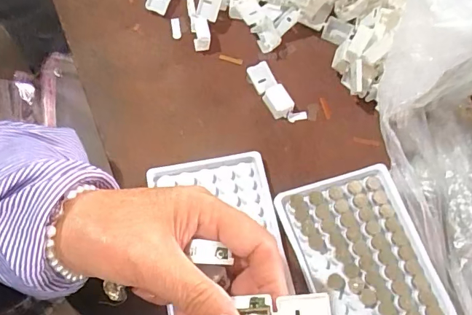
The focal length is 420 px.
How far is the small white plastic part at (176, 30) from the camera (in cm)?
39.5
